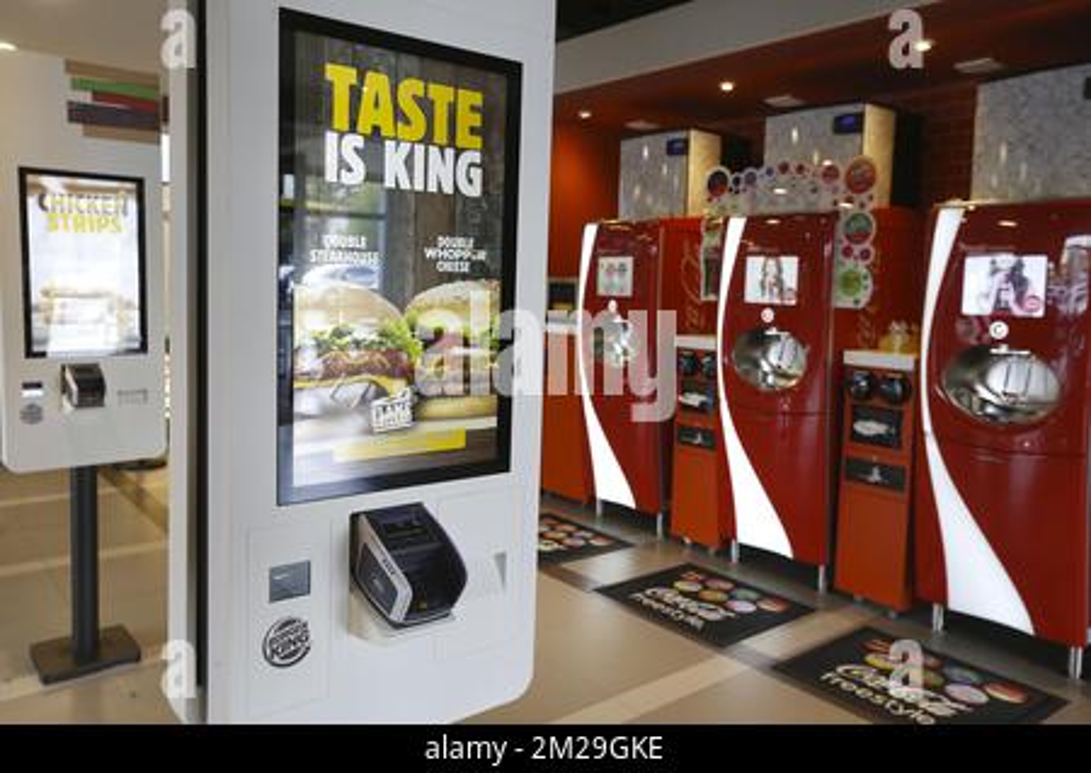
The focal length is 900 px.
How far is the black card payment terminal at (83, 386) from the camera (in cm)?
326.4
